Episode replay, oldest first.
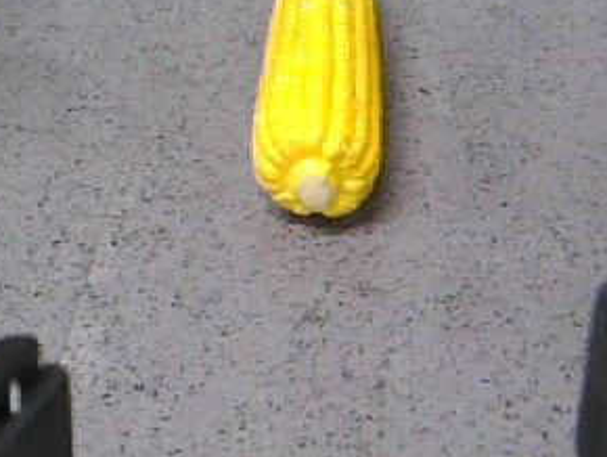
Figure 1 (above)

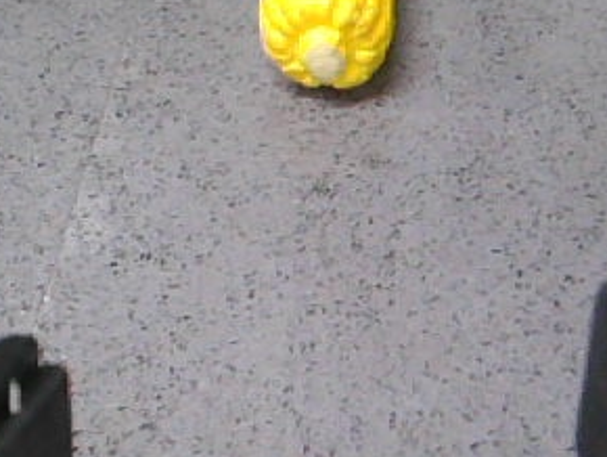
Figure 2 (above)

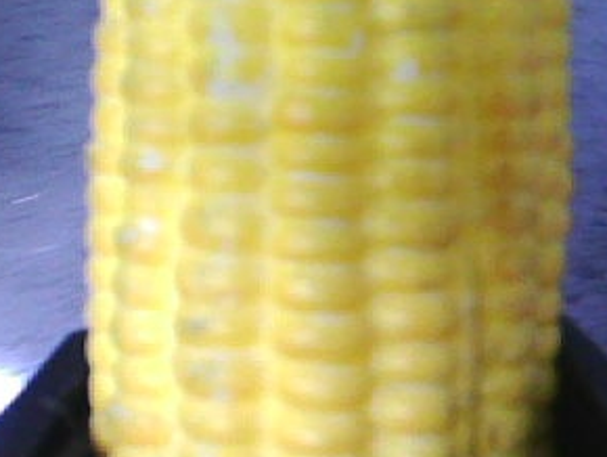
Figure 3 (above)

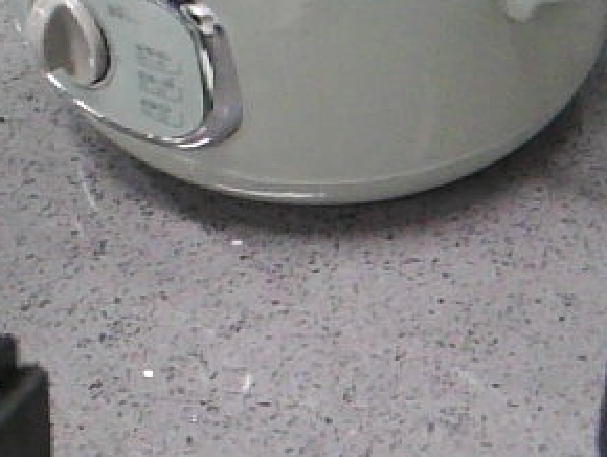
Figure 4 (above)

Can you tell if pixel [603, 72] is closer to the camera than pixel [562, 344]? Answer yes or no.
no
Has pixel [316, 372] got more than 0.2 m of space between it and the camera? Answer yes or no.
yes
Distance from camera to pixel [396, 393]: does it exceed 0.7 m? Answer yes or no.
no
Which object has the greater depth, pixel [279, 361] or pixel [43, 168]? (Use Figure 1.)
pixel [43, 168]
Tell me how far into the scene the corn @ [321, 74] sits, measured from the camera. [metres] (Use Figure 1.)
0.387 m
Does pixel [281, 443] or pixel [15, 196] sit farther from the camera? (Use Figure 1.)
pixel [15, 196]
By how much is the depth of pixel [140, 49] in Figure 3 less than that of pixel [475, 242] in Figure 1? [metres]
0.311 m
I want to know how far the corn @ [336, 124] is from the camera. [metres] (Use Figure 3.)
0.077 m
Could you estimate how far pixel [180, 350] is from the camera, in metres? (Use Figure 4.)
0.370 m
